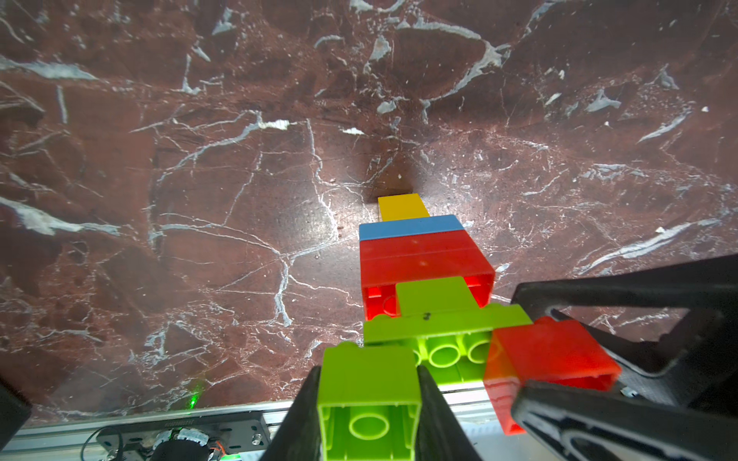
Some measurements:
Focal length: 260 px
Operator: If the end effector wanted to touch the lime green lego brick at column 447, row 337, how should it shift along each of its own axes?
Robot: right: 30 millimeters, then up: 8 millimeters, then forward: 10 millimeters
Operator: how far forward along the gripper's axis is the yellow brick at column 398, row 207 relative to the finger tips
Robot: approx. 114 millimeters
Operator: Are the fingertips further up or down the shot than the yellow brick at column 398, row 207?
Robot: down
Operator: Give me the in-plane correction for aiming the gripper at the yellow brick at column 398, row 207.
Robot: right: 22 millimeters, then up: 16 millimeters
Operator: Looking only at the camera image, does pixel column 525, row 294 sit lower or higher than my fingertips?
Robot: higher
